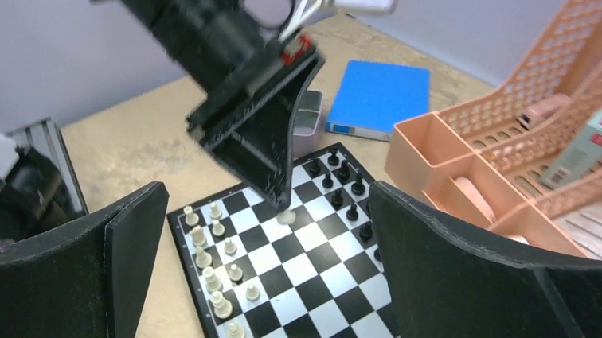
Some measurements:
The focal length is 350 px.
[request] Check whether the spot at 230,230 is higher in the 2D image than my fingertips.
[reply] No
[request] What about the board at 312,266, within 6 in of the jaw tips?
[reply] No
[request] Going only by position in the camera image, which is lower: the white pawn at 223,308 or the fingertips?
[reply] The white pawn at 223,308
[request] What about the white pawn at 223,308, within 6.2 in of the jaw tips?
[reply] No
